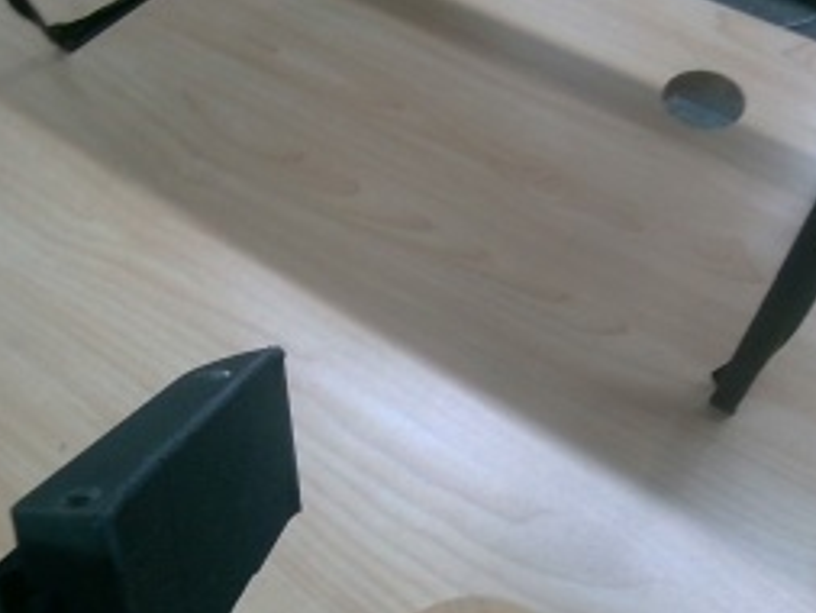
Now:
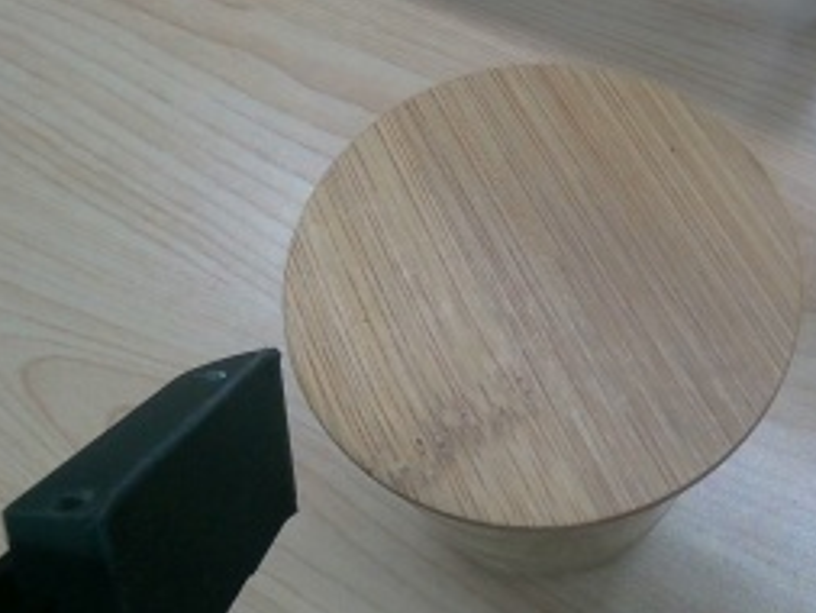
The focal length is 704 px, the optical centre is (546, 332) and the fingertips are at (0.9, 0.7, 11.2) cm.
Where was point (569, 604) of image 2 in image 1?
out of view
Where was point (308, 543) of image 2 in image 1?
out of view
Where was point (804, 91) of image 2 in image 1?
[685, 468]
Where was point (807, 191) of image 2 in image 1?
[675, 549]
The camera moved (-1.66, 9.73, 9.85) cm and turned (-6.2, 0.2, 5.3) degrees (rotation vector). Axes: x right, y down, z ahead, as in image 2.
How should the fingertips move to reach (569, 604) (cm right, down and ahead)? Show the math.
Match in image 1: out of view, so can't triangulate
Depth by eye: about 18.1 cm
Right of the camera = (x - centre x) * depth / focal length = (569 - 546) * 18.1 / 704 = 0.6 cm
Down from the camera = (y - centre y) * depth / focal length = (604 - 332) * 18.1 / 704 = 7.0 cm
Offset = (right, down, depth) - fingertips = (0.6, 7.0, 18.1) - (0.9, 0.7, 11.2) = (-0.3, 6.3, 6.9) cm
If I closed now, would that point be between the fingertips? no
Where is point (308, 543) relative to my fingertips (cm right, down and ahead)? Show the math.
Match in image 1: out of view, so can't triangulate
Depth by eye: about 18.9 cm
Right of the camera = (x - centre x) * depth / focal length = (308 - 546) * 18.9 / 704 = -6.4 cm
Down from the camera = (y - centre y) * depth / focal length = (543 - 332) * 18.9 / 704 = 5.7 cm
Offset = (right, down, depth) - fingertips = (-6.4, 5.7, 18.9) - (0.9, 0.7, 11.2) = (-7.3, 5.0, 7.7) cm
If I closed now, would that point be between the fingertips? no
